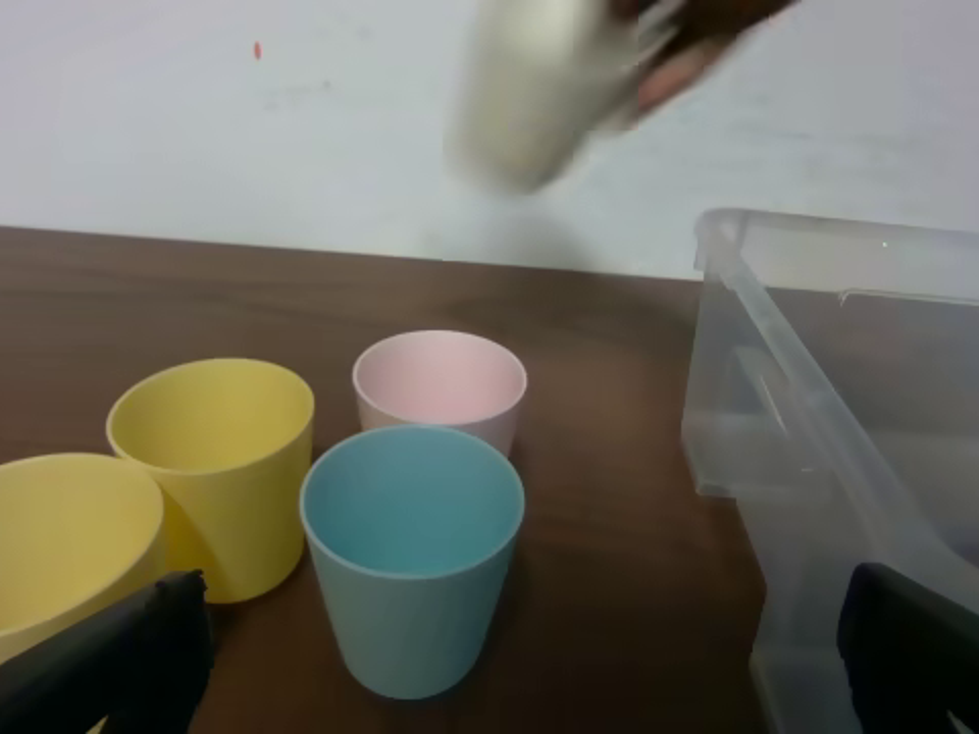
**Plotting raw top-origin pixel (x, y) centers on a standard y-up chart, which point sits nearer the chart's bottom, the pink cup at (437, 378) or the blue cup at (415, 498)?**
The pink cup

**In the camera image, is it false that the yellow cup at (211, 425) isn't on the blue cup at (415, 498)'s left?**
Yes

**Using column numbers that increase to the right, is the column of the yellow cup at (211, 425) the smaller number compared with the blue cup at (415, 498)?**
Yes

